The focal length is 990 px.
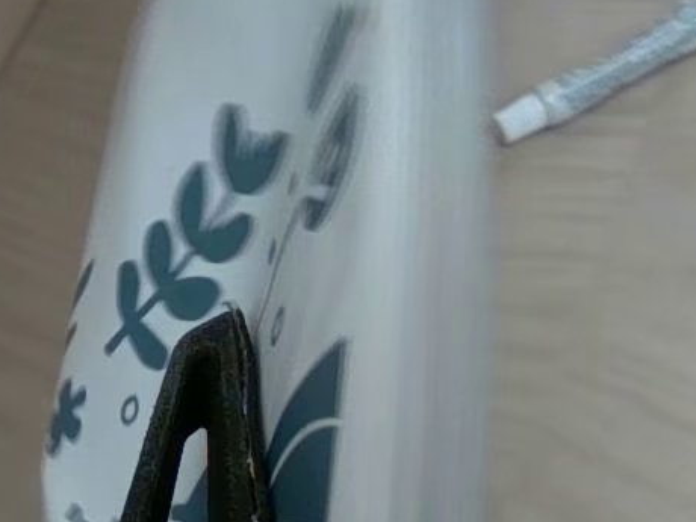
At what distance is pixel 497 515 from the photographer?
0.245 meters

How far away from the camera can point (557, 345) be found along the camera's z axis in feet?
0.865

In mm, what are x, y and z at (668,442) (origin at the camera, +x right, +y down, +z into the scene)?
(74, 43, 245)

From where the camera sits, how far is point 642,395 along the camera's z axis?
252 millimetres

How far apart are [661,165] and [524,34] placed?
0.062 metres

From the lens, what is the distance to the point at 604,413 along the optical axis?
0.252 meters

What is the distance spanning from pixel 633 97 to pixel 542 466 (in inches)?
4.31

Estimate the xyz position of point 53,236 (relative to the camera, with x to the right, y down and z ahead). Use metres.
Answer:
(-0.101, -0.009, 0.327)

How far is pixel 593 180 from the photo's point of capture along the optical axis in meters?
0.286

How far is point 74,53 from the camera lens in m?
0.369

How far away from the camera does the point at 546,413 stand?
0.255 metres

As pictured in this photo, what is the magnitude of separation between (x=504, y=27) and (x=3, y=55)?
0.188 meters

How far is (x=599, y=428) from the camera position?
9.85 inches

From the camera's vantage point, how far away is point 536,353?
0.264 m

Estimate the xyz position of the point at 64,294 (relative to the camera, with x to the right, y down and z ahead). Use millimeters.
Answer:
(-93, 10, 314)

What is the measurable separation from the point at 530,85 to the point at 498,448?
111mm
